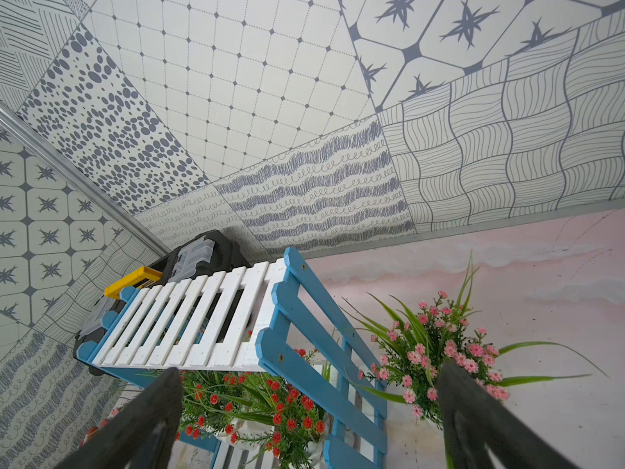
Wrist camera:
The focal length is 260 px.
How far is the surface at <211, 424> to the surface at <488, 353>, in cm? 33.3
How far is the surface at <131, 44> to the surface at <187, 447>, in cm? 69.6
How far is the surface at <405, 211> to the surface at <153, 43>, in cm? 54.7
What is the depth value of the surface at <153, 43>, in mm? 438
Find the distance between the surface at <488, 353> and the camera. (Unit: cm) 24.8
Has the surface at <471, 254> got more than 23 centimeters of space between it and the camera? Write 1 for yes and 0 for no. 1
